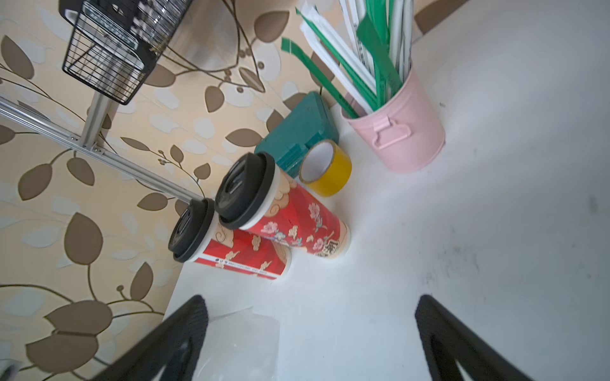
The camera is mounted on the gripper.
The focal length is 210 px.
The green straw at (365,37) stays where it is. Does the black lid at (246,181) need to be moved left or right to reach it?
right
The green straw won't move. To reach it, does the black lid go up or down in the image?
up
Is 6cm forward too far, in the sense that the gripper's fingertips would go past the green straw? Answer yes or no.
no
